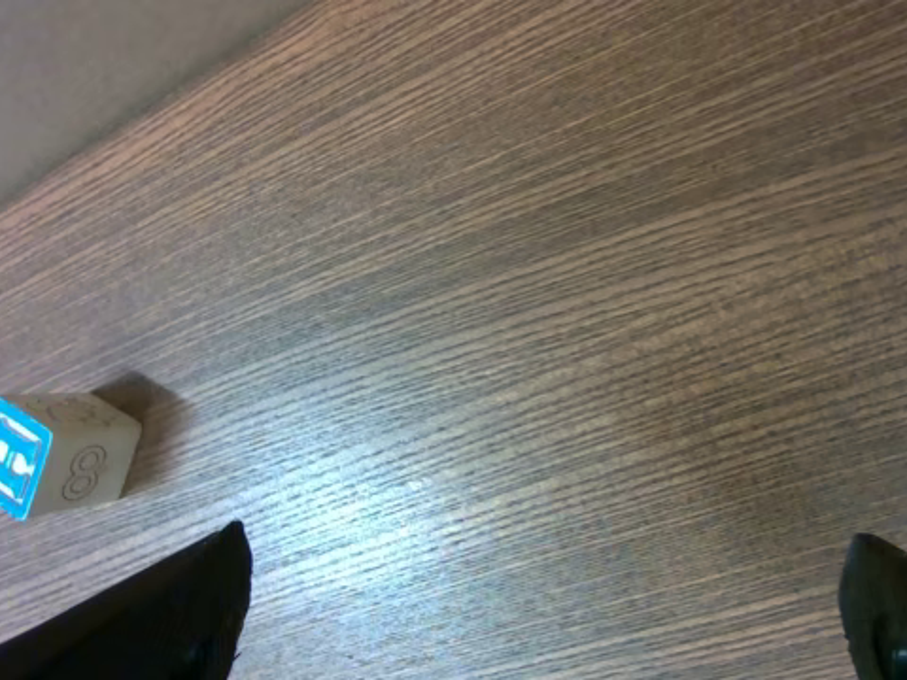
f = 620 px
Q1. how far left or right do the fingers have to go to be in line with the single cube
Reply in plain English.
A1. It's 14.5 centimeters to the left.

Q2. Along the gripper's pointing direction, would the single cube lie beyond a 20 centimeters advance?
A2. Nope.

